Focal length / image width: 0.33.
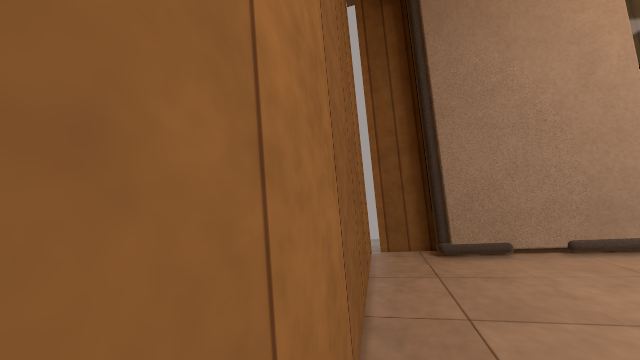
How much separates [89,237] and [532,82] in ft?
9.80

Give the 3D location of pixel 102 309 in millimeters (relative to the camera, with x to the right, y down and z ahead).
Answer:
(-109, 65, 115)

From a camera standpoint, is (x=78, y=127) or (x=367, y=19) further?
(x=367, y=19)

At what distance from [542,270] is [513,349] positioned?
113.4cm

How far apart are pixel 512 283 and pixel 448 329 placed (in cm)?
77.5

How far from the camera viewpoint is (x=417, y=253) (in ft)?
7.84

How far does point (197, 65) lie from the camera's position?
0.20 m

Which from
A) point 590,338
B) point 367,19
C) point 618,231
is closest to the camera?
point 590,338

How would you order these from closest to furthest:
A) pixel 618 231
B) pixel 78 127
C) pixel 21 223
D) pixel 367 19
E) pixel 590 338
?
pixel 21 223 < pixel 78 127 < pixel 590 338 < pixel 618 231 < pixel 367 19

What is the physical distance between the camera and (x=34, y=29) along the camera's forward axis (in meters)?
0.10

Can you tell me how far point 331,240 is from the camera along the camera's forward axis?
0.64 meters

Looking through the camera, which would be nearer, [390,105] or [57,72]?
[57,72]

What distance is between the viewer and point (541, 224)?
2.02 meters

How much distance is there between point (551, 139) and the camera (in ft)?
6.68

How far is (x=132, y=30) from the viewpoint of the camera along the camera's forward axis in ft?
0.48

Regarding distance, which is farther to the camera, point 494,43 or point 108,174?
point 494,43

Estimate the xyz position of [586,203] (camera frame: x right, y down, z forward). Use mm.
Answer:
(2246, 198, 1948)

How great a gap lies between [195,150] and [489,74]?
280.0 cm

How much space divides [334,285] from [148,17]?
0.63m

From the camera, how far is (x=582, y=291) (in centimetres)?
130.1

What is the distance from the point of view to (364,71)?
273.2 centimetres

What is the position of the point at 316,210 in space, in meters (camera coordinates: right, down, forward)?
(-0.008, 0.069, 0.523)

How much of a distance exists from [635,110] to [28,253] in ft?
10.90
